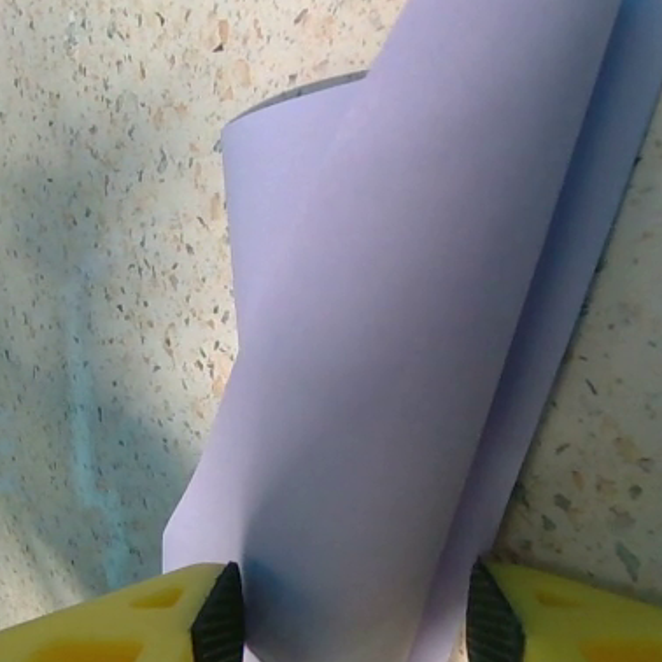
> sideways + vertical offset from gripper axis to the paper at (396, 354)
right by 0.4 centimetres; up by 3.6 centimetres
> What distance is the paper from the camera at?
7.9 centimetres
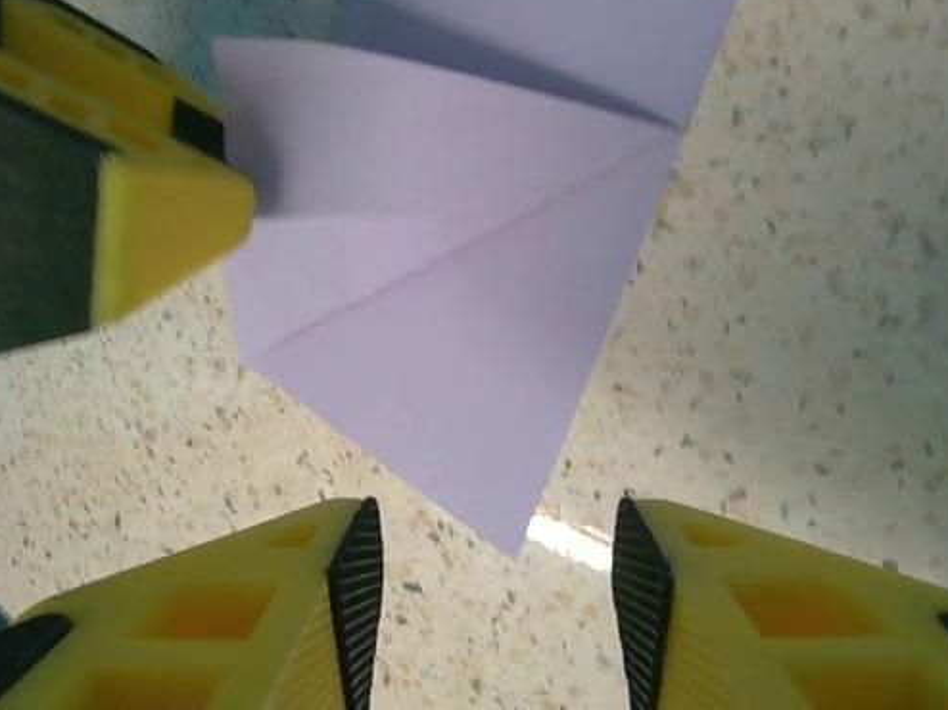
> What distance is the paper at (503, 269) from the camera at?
16.5 centimetres
